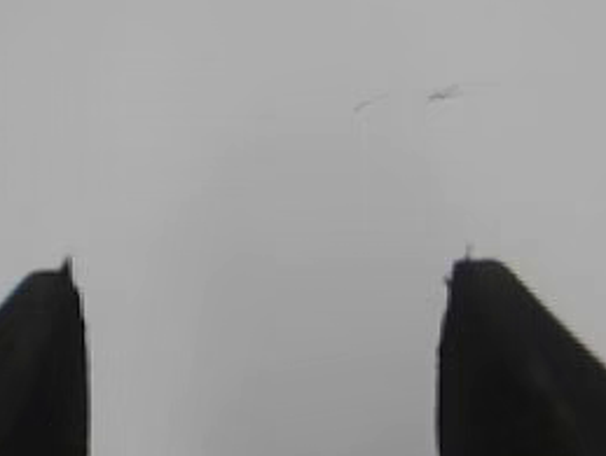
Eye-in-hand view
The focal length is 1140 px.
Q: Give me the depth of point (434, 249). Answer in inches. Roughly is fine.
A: Looks like 15 inches.
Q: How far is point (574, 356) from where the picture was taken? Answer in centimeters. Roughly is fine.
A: Its depth is about 10 centimeters.
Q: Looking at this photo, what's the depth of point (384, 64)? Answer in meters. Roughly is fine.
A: It's about 0.41 meters away.
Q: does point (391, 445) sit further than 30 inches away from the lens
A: No.
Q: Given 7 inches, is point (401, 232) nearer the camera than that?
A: No.
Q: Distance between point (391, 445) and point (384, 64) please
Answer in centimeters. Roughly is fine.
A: Straight line: 13 centimeters.
